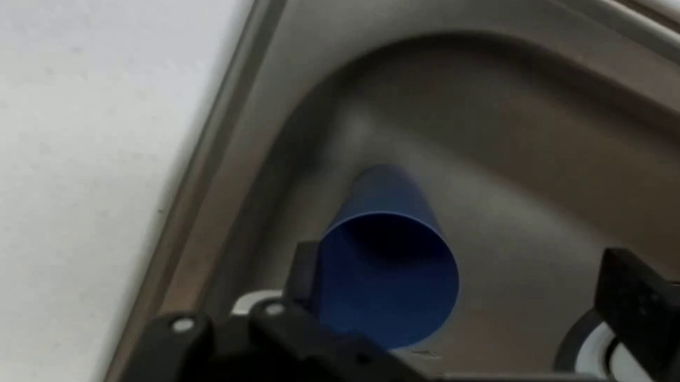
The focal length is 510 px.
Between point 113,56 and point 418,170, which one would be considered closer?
point 113,56

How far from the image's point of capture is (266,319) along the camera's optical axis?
0.11 meters

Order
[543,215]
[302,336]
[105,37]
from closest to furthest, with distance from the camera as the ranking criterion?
[302,336], [105,37], [543,215]

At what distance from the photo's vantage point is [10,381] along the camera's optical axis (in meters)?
0.29

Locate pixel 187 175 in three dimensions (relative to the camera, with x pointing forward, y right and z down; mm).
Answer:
(244, -71, -7)

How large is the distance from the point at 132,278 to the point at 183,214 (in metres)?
0.04

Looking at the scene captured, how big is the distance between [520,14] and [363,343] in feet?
0.57

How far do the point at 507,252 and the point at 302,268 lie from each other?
34.0 cm

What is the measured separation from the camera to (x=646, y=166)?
0.39 metres

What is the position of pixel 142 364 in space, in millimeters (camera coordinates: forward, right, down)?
(96, -36, 32)

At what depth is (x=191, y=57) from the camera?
0.741ft

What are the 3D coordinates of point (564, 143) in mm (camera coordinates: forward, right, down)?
(395, 175, -37)

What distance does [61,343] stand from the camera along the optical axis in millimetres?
282

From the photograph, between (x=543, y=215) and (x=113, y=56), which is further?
(x=543, y=215)

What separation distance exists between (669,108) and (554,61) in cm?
5.4

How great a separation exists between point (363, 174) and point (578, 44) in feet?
0.74

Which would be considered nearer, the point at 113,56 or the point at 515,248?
the point at 113,56

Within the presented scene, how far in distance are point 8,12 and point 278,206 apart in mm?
241

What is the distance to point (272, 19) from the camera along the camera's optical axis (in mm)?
229

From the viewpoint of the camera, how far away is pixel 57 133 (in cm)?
24.4

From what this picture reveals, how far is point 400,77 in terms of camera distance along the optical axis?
398mm

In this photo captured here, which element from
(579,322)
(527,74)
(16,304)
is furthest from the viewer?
(579,322)

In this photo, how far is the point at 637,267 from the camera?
0.14 m
